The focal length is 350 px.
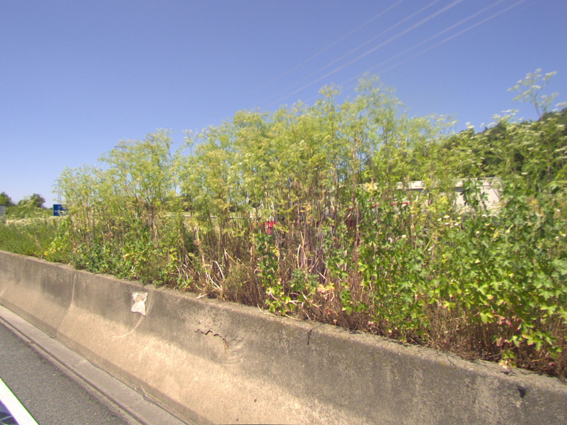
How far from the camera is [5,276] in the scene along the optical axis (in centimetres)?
640

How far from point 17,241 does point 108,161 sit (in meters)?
5.01

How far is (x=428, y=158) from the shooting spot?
2748 millimetres

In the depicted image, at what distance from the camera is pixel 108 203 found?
4909mm

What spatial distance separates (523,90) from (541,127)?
0.31m

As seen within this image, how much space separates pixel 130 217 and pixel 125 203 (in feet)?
1.12

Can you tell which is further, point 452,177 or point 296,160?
point 296,160

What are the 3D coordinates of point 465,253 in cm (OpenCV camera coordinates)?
(121, 26, 246)

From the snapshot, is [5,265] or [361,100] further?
[5,265]

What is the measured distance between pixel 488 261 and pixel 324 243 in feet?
3.97

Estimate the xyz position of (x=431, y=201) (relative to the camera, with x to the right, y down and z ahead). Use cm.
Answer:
(96, -7, 238)

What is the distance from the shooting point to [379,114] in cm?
277

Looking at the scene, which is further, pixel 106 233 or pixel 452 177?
pixel 106 233

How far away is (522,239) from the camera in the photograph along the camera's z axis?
2.01 m

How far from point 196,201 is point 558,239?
2.57 meters

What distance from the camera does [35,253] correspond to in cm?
620

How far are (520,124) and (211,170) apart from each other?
229 cm

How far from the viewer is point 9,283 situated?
609cm

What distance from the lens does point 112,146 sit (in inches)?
166

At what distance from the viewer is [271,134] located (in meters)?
3.83

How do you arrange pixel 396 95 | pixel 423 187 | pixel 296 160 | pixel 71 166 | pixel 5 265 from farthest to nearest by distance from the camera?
1. pixel 5 265
2. pixel 71 166
3. pixel 296 160
4. pixel 423 187
5. pixel 396 95

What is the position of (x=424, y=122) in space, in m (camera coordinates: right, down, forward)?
(0.97, -0.61, 2.53)

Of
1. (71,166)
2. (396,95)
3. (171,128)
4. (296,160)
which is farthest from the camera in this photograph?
(71,166)
